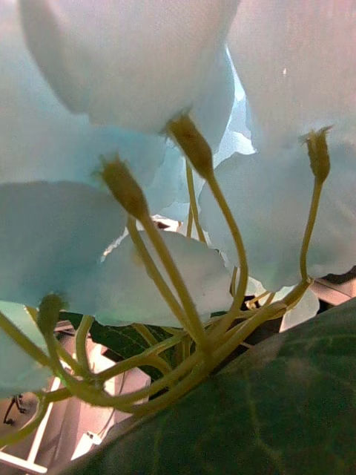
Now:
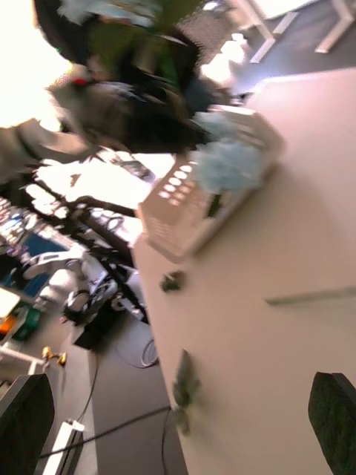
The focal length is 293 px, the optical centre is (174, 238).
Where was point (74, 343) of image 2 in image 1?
[103, 354]
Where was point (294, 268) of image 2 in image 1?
out of view
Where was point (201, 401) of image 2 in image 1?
out of view
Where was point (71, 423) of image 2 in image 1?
[91, 436]
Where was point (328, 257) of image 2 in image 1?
out of view
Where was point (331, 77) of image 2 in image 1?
out of view
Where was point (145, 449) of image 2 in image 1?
out of view
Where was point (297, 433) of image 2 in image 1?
out of view
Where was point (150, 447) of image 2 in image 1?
out of view
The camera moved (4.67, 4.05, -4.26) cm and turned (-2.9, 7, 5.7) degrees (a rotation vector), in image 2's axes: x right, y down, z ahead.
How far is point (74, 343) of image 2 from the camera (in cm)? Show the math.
In image 1: (103, 354)
Lens distortion: small
Without the rotation = (103, 354) rotated by (2.9, -7, -5.7) degrees = (77, 349)
Disparity in y = 349 - 343 = 6 px, too small to triangulate
Depth by eye ≈ 261.6 cm
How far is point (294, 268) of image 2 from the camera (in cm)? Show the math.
In image 1: out of view, so can't triangulate
Depth by eye ≈ 46.6 cm
